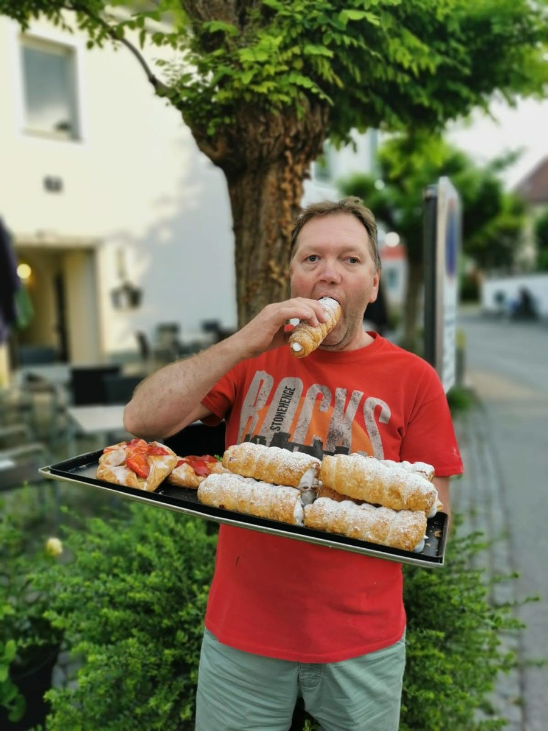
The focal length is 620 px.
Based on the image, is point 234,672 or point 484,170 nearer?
point 234,672

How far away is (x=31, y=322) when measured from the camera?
55.0 ft

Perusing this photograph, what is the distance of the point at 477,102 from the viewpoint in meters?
3.13

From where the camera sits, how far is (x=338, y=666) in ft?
5.26

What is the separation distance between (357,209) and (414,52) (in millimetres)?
1224

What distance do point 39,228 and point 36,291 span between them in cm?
459

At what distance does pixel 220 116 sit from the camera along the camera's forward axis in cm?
245

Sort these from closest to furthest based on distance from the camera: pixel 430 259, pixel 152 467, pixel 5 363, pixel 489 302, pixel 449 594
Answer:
pixel 152 467, pixel 449 594, pixel 430 259, pixel 5 363, pixel 489 302

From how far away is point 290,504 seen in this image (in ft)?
4.58

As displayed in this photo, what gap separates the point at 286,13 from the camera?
2182 millimetres

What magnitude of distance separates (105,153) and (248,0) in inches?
428

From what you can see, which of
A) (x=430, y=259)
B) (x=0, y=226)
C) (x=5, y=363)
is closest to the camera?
(x=430, y=259)

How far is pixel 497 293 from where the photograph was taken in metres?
38.1

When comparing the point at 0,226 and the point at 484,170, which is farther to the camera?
the point at 484,170

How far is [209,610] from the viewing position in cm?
179

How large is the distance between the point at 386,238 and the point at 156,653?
1156 cm

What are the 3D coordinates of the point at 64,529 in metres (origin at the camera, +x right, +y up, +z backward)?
(-0.94, -0.73, -2.79)

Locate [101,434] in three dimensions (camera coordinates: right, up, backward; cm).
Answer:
(-149, -59, -539)

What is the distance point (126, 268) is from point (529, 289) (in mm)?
28272

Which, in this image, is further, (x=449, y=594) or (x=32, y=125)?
(x=32, y=125)

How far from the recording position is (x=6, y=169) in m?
10.8

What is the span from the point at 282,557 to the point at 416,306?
38.0 feet

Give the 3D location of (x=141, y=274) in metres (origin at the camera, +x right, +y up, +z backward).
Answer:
(-2.88, 1.98, -13.55)
